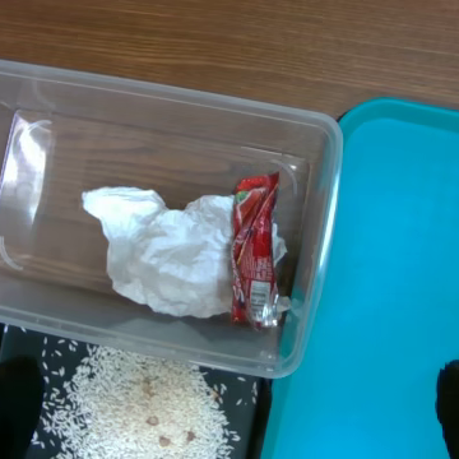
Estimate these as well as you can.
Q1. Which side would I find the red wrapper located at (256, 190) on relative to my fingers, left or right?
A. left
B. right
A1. B

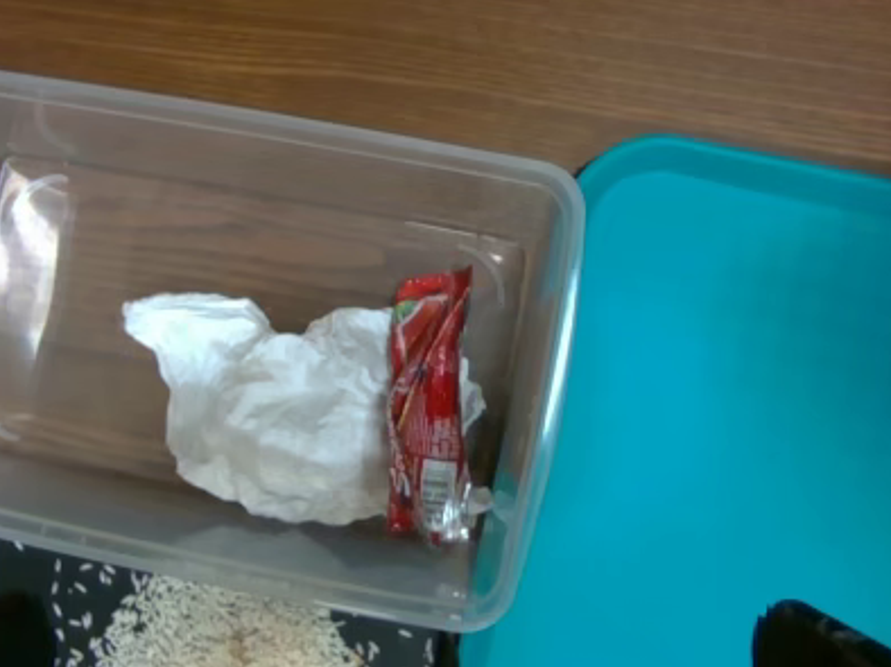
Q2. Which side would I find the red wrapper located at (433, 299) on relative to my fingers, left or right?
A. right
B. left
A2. A

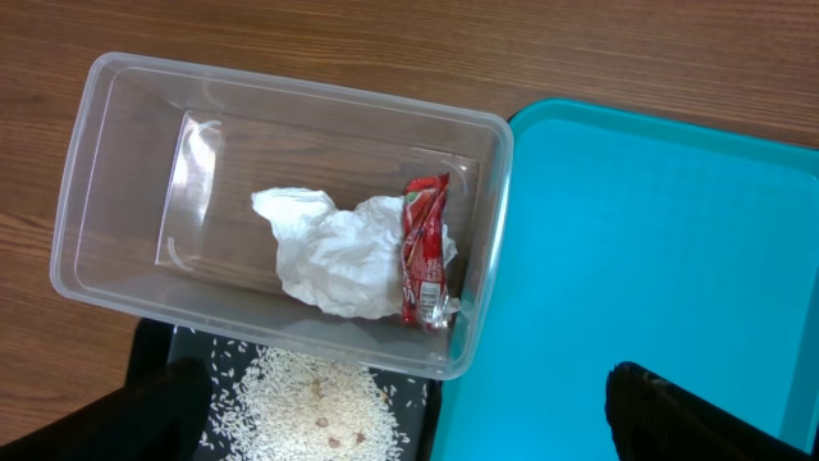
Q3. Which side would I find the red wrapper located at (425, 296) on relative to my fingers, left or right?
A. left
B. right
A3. B

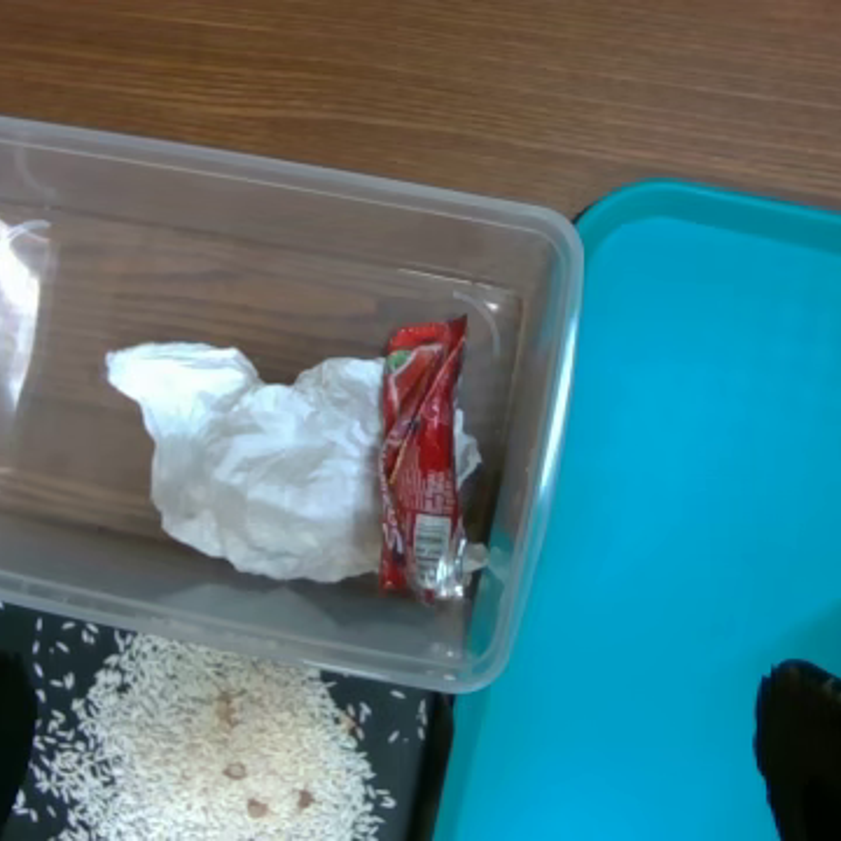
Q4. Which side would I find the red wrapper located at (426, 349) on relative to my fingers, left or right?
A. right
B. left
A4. A

